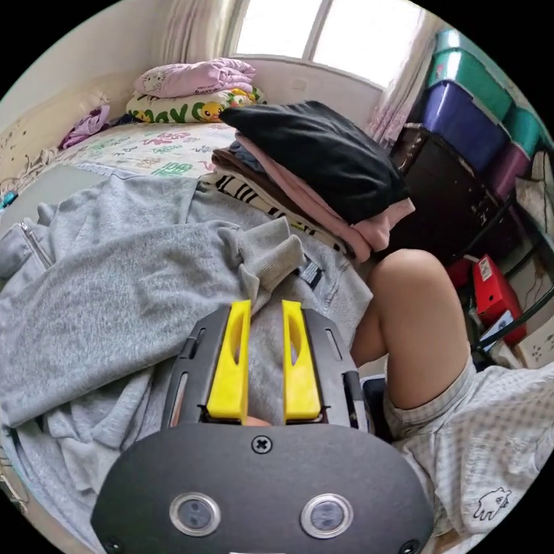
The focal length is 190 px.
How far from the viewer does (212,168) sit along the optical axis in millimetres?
479

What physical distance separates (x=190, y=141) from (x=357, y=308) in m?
0.873

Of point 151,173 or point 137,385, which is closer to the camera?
point 137,385

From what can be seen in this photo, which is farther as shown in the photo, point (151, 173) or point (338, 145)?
point (151, 173)

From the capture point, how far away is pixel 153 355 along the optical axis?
15.3 cm

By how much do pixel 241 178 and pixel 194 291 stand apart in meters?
0.318

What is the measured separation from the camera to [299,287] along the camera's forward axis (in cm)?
24.8

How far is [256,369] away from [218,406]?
0.395ft

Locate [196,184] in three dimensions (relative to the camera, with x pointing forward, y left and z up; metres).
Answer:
(0.346, 0.167, 0.199)

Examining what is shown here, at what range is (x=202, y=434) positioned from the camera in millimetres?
40

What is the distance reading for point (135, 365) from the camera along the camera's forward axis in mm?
138

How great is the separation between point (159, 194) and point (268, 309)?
1.088ft

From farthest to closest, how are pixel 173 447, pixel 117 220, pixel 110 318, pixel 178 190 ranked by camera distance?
pixel 178 190 > pixel 117 220 > pixel 110 318 > pixel 173 447

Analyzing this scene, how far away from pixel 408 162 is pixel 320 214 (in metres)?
0.881

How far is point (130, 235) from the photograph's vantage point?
23.3 cm

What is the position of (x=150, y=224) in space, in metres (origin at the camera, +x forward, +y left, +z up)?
(0.276, 0.220, 0.099)

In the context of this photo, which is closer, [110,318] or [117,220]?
[110,318]

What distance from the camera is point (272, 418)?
14.2cm

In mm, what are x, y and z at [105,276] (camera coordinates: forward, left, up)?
(192, 240, 8)

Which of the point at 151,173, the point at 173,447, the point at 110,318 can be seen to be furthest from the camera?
the point at 151,173

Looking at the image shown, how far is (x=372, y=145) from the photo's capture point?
0.396 m

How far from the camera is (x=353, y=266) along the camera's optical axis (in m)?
0.350
